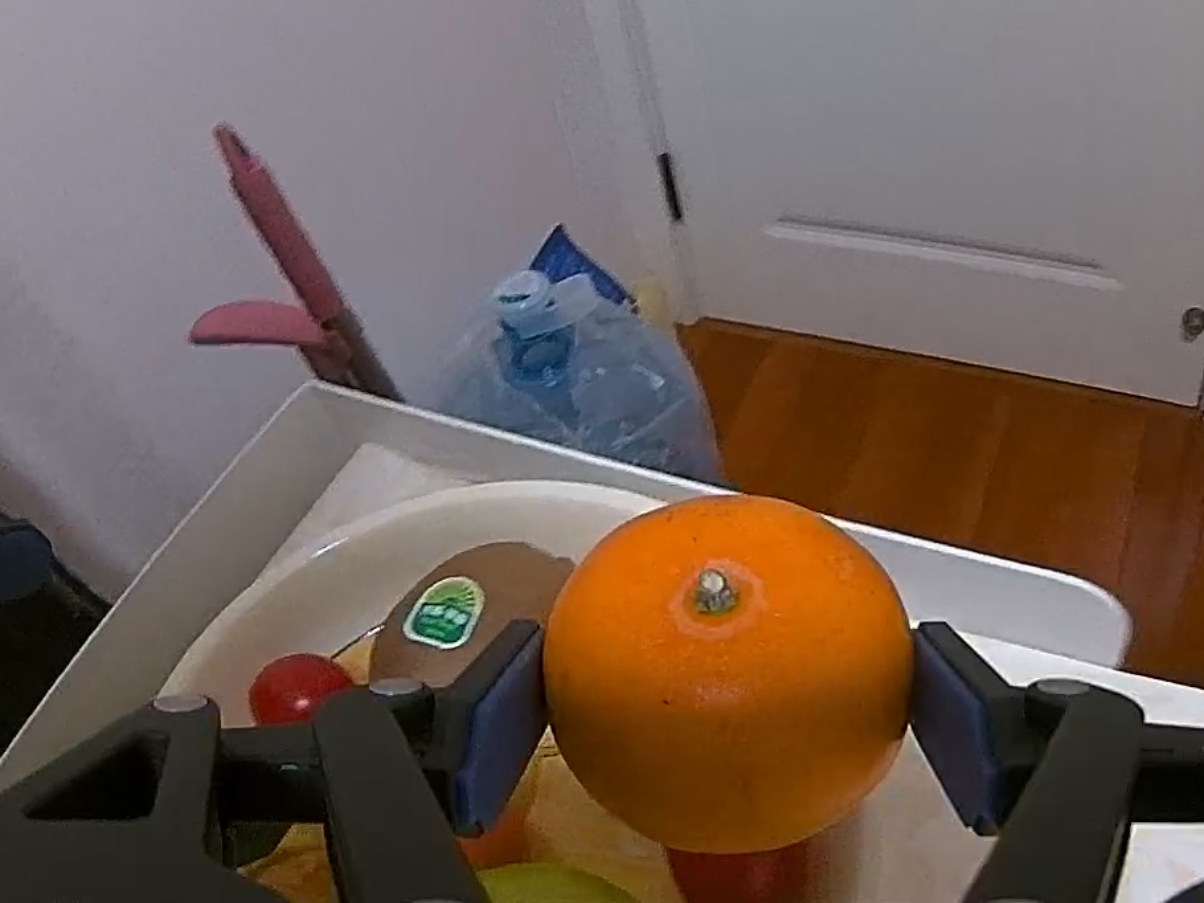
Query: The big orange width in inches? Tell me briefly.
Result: Around 1.8 inches, I'd say.
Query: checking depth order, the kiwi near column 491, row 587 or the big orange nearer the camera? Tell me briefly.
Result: The big orange.
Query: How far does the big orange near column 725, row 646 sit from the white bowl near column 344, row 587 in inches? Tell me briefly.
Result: Just about 7.4 inches.
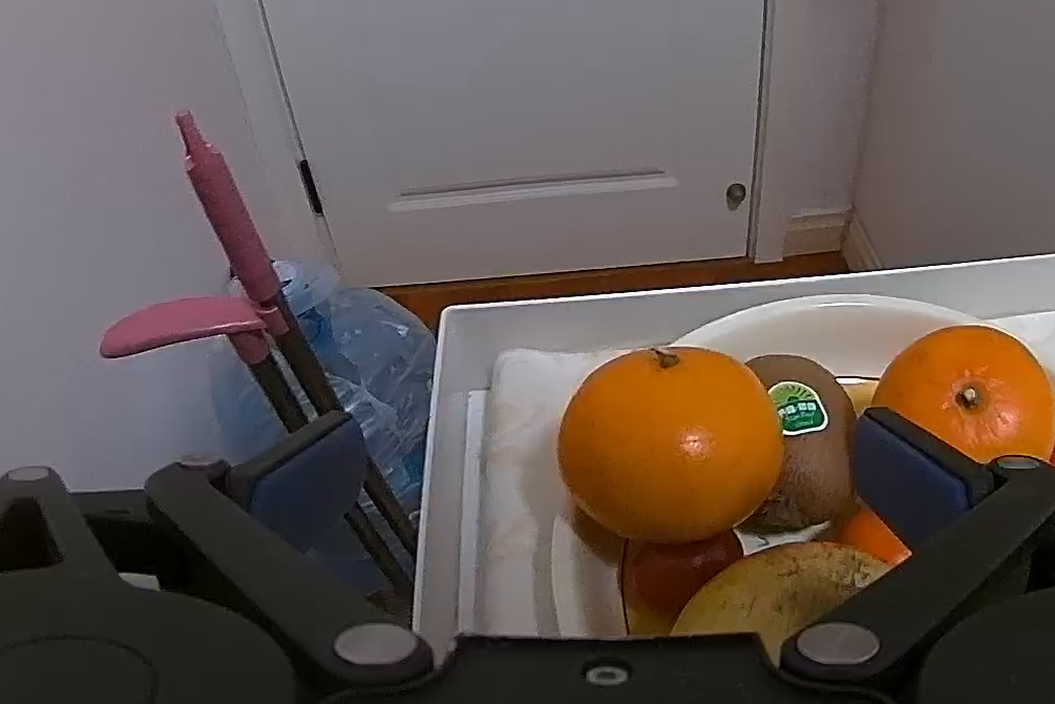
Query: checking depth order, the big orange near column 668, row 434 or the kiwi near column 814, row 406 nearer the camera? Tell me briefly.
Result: The big orange.
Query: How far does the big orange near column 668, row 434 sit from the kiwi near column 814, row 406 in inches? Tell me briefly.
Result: Just about 2.5 inches.
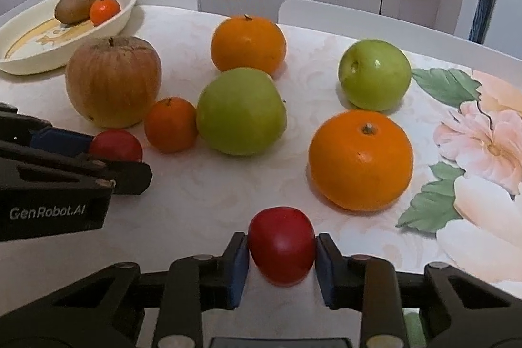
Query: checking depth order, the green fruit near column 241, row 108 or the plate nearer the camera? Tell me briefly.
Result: The green fruit.
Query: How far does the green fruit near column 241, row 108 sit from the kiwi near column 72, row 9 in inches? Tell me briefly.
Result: Just about 12.6 inches.
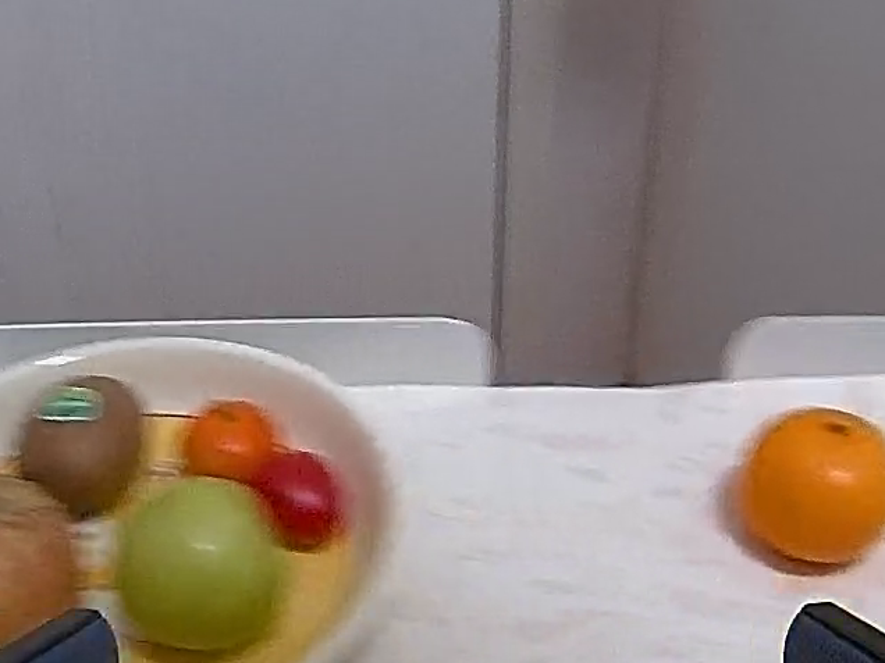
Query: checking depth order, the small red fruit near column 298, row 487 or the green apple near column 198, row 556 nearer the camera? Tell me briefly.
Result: The green apple.
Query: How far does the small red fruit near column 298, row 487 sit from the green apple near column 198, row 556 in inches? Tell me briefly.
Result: Just about 2.5 inches.
